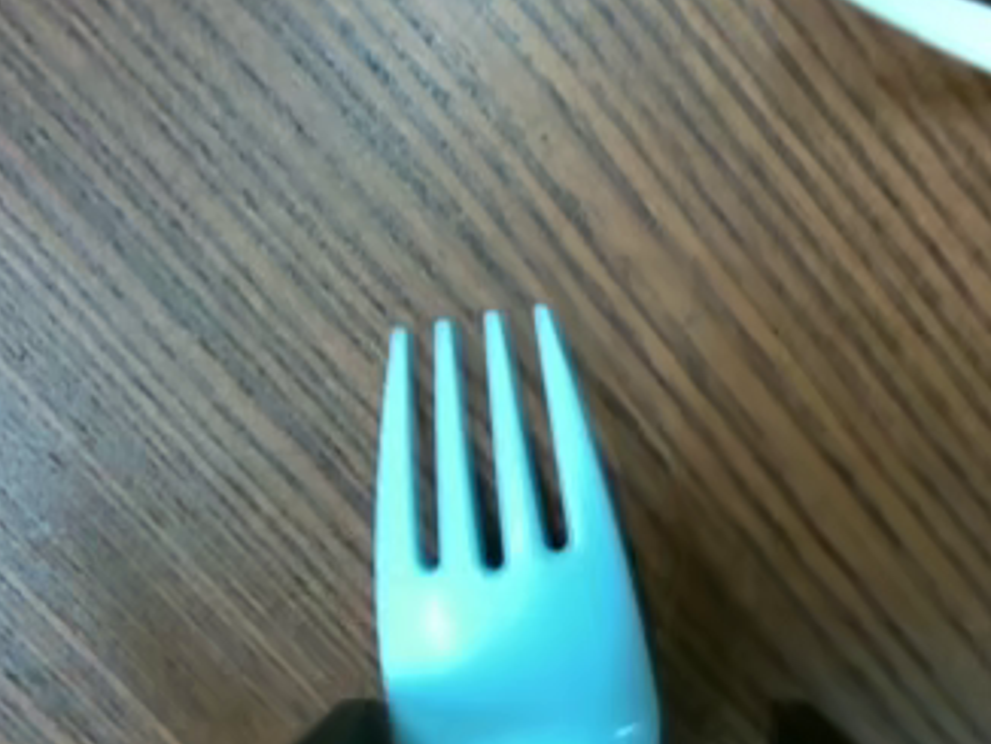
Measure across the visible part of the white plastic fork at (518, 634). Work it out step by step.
Actual span ≈ 2.6 cm
Opposite edges: (380, 661), (637, 612)
Span in pixels = √((637 − 380)² + (661 − 612)²) = 262 px
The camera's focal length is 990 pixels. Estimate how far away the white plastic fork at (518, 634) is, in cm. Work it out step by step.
Depth = focal length × actual span / span in pixels = 990 × 2.6 / 262 = 9.8 cm
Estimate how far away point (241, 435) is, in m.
0.103
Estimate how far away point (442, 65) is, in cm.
9.8
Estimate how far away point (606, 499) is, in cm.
10.0
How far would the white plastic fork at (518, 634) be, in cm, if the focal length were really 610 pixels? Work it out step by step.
Depth = focal length × actual span / span in pixels = 610 × 2.6 / 262 = 6.1 cm
